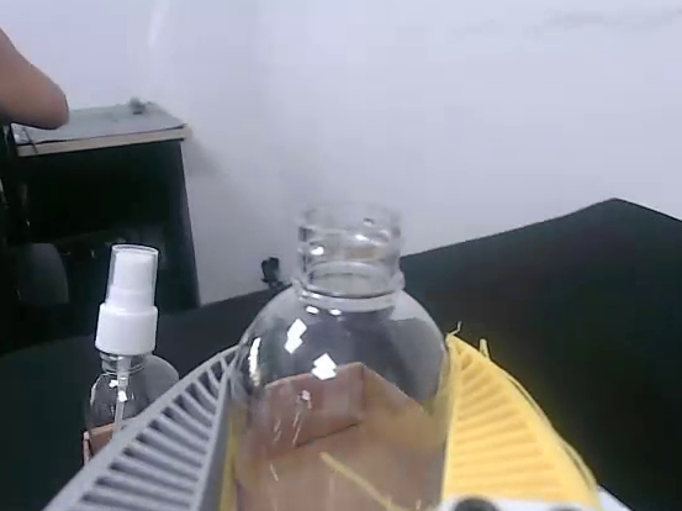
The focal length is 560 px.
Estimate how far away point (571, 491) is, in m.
0.083
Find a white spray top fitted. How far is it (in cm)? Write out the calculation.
Location: (128, 311)
Opposite edges: (124, 355), (133, 246)
Apparent size = √((133 - 124)² + (355 - 246)²) = 109 px
Actual size ≈ 4.5 cm
Distance = focal length · actual size / apparent size = 560 · 4.5 / 109 = 23.1 cm
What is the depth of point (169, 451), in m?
0.091
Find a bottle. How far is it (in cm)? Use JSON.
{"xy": [339, 384], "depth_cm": 10.2}
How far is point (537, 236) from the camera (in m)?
0.669
